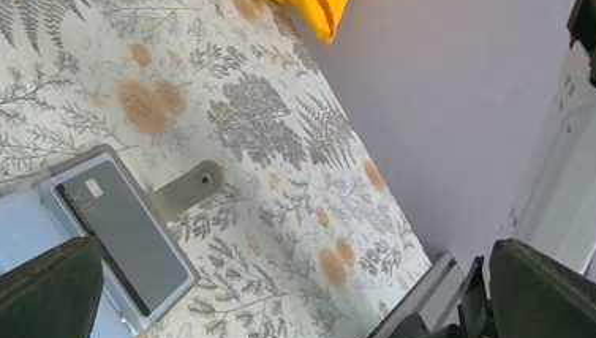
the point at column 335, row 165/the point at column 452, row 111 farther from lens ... the point at column 452, row 111
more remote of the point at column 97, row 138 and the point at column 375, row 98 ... the point at column 375, row 98
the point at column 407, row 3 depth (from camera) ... 84 cm
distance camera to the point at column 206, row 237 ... 47 cm
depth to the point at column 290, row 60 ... 76 cm
